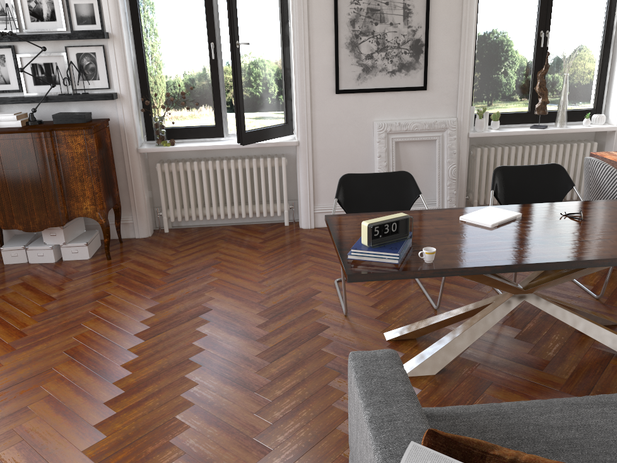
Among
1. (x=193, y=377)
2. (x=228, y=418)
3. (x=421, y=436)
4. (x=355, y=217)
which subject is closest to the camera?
(x=421, y=436)

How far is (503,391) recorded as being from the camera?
9.79ft

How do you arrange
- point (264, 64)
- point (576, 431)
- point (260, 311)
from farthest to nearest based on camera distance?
point (264, 64), point (260, 311), point (576, 431)

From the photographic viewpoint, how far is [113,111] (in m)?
5.28

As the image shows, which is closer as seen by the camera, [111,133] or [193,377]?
[193,377]

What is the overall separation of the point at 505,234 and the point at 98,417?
2.40 metres

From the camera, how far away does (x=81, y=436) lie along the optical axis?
9.00ft

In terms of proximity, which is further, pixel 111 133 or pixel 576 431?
pixel 111 133

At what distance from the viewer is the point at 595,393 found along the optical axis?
2.94 meters

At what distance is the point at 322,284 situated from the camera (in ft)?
14.5

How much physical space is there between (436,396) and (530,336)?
94cm

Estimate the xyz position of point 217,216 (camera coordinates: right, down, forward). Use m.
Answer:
(-0.95, -0.16, 5.87)

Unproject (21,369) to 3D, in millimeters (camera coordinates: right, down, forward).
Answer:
(-1724, 833, 3350)

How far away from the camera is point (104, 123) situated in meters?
5.05

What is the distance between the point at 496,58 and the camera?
568cm

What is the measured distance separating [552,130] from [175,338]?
4.23 meters

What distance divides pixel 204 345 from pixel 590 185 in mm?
3198

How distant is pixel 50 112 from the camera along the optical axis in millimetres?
5239

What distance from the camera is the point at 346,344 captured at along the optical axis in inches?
138

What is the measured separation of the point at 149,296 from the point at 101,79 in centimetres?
218

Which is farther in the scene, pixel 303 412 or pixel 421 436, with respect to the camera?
pixel 303 412

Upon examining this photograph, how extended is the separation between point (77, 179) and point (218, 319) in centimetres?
196

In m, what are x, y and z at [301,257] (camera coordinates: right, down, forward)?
(-0.06, 0.23, 4.98)
